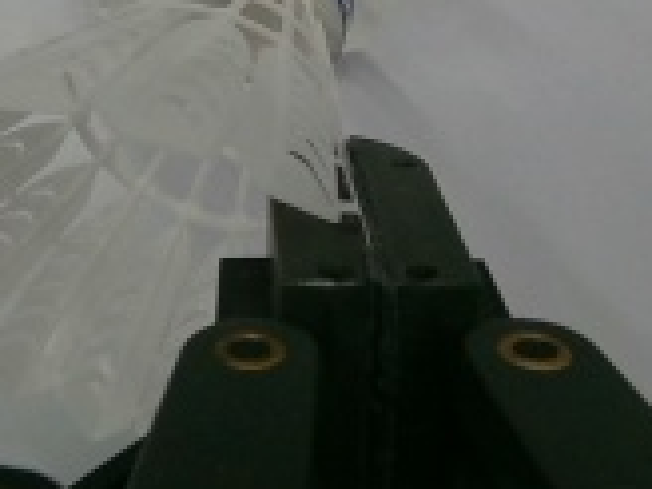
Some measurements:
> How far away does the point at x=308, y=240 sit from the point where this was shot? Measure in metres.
~0.085 m
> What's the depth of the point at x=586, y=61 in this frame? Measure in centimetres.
~19.6 cm
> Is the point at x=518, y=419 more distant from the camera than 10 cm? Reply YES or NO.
NO
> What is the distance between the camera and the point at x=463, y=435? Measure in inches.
~2.9 in
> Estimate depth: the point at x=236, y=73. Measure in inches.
~3.6 in
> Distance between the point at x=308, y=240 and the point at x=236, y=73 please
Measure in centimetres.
~2.1 cm
